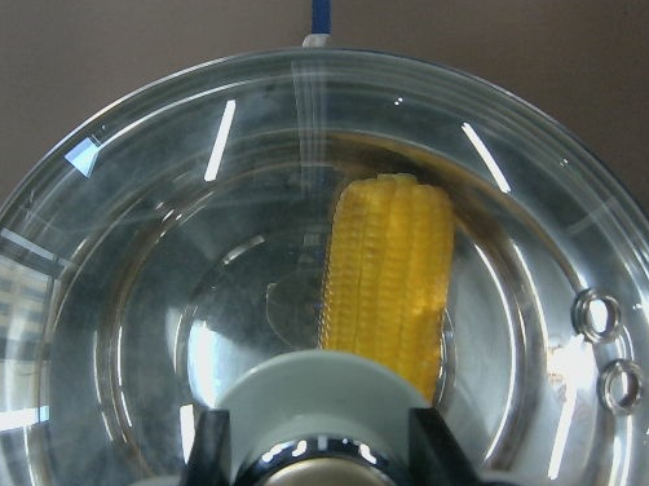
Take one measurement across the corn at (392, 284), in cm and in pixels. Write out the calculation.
True size ~ 4.9 cm
Edge pixels: (326, 277), (446, 290)
Size in the image = sqrt((446 - 326)**2 + (290 - 277)**2) = 121 px
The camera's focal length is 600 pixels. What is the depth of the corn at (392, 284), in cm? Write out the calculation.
Distance = focal length * true size / size in the image = 600 * 4.9 / 121 = 24.3 cm
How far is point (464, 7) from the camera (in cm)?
31.8
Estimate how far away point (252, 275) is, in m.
0.288
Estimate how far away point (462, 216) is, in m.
0.238
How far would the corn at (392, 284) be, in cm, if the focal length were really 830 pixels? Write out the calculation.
Distance = focal length * true size / size in the image = 830 * 4.9 / 121 = 33.6 cm
